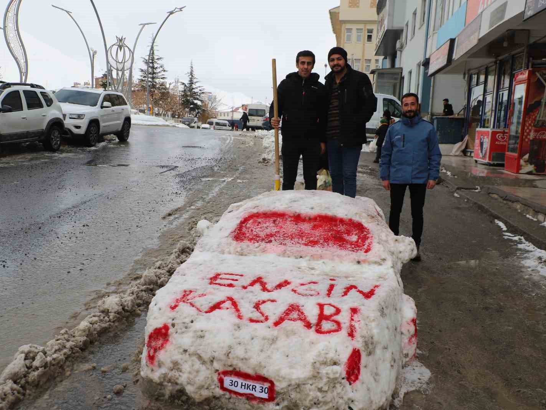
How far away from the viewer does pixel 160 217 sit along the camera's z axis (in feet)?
20.3

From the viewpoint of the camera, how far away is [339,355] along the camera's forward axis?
80.3 inches

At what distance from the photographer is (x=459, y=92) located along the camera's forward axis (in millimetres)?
21659

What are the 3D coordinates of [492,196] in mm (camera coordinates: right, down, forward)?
(3802, -150, 8161)

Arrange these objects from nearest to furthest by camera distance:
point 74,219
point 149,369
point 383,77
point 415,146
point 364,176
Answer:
point 149,369 → point 415,146 → point 74,219 → point 364,176 → point 383,77

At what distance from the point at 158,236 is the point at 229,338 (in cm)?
337

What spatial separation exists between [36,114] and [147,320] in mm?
12424

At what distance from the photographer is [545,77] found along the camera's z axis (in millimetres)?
10357

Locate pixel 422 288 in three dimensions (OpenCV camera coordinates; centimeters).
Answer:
(134, 75, 423)

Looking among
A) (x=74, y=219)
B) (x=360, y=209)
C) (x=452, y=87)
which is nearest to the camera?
(x=360, y=209)

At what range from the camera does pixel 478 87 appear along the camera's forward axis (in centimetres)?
1729

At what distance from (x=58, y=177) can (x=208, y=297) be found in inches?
317

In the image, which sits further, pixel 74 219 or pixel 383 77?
pixel 383 77

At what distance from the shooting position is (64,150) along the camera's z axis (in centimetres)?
1426

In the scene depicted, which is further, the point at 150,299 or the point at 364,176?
the point at 364,176

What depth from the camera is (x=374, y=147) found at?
17256mm

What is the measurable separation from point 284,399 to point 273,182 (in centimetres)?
715

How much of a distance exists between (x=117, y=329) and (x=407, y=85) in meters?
26.5

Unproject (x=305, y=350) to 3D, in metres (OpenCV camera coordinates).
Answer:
(0.14, 0.64, 2.08)

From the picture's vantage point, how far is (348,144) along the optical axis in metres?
5.44

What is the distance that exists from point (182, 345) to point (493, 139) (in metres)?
12.4

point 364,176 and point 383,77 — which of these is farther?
point 383,77

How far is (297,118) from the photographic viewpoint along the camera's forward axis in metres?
5.63
